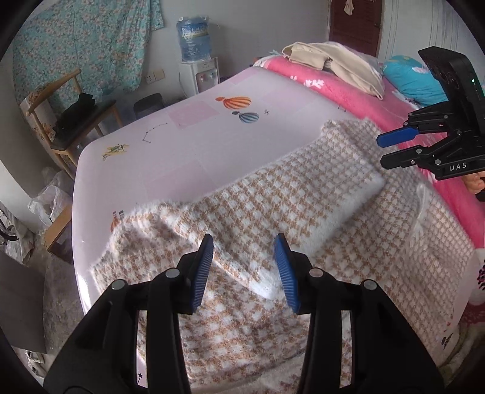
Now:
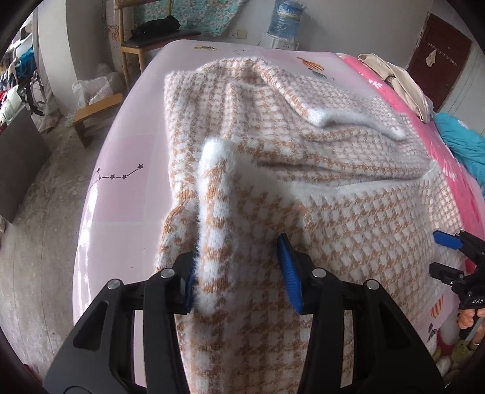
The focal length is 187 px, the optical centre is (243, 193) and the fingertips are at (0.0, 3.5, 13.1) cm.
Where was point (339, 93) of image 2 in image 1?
[282, 190]
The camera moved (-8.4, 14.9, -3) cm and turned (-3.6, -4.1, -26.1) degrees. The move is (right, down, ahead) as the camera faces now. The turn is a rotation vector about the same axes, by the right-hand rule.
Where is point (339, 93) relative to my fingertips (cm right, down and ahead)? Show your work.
In image 1: (282, 190)
Lens distortion: too large to triangulate
Depth by eye ≈ 21.3 cm
Right of the camera ≈ 13.6 cm
Down from the camera ≈ -14.2 cm
From the fingertips = (right, down, depth) - fingertips = (13.6, -14.2, 21.3) - (0.0, 3.5, 13.1) = (13.6, -17.7, 8.2) cm
If I closed now, would that point be between the fingertips? no
